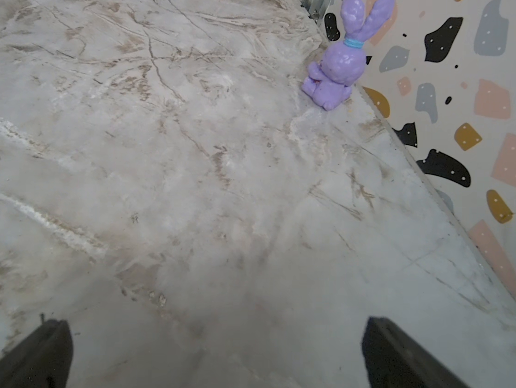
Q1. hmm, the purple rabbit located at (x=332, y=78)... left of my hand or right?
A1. Right.

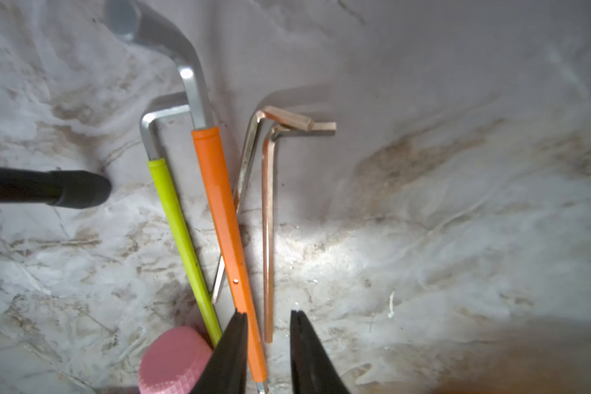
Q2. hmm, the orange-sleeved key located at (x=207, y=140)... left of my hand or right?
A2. Left.

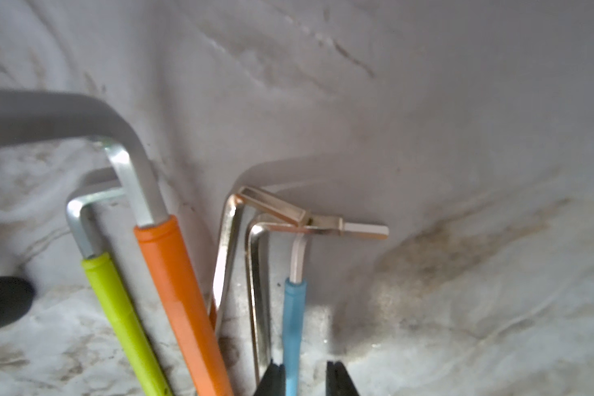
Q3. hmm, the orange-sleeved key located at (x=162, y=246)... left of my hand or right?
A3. Left.

